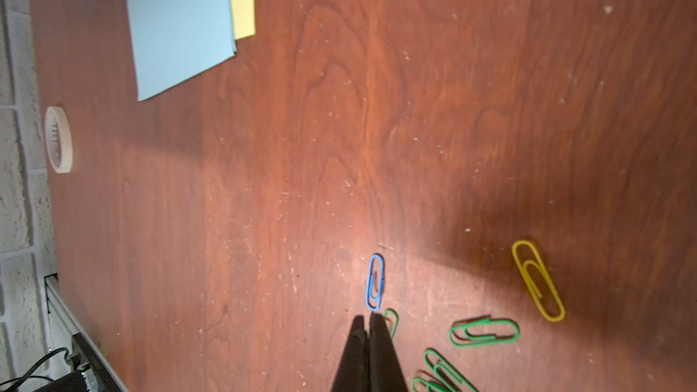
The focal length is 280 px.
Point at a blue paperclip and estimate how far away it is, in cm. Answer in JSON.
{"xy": [375, 282], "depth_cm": 13.8}
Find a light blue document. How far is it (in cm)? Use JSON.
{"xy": [179, 10], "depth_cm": 20.5}
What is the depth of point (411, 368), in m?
0.131
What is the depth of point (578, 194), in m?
0.092
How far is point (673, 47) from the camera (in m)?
0.077
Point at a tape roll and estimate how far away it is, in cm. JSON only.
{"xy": [58, 139], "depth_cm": 41.2}
